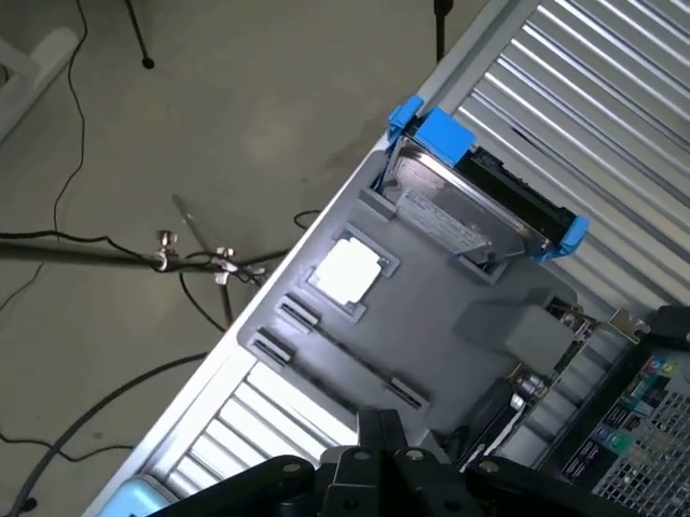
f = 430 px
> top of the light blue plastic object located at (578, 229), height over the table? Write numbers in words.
One hundred sixty-three millimetres.
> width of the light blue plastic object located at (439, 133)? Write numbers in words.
Twenty-seven millimetres.
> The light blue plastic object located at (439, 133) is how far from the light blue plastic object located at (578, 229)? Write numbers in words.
Eighty-two millimetres.
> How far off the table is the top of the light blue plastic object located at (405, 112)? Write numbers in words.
One hundred sixty-one millimetres.
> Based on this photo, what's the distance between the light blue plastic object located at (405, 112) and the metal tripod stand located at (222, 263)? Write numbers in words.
Six hundred seventy-seven millimetres.
